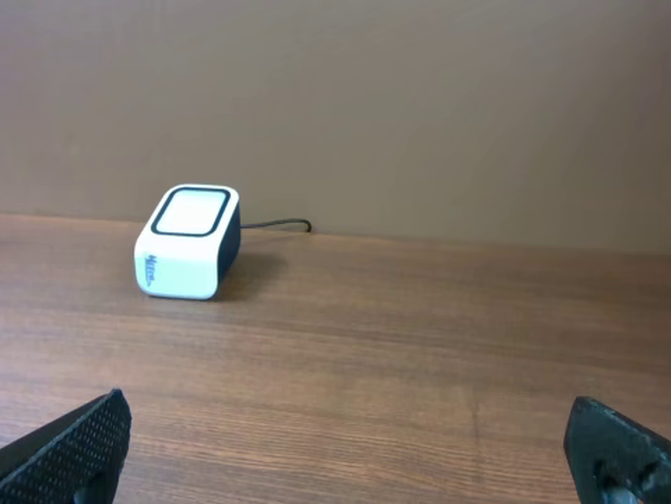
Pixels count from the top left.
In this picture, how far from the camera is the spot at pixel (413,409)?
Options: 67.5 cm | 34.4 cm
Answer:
34.4 cm
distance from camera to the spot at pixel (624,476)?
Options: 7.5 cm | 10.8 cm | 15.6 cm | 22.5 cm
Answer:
7.5 cm
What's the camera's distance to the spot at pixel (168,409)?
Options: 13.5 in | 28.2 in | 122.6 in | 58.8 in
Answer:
13.5 in
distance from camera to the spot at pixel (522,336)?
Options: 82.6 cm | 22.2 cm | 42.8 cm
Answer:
42.8 cm
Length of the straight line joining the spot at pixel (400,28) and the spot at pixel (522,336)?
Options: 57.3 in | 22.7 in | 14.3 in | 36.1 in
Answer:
14.3 in
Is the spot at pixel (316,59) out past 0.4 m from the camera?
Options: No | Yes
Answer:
Yes
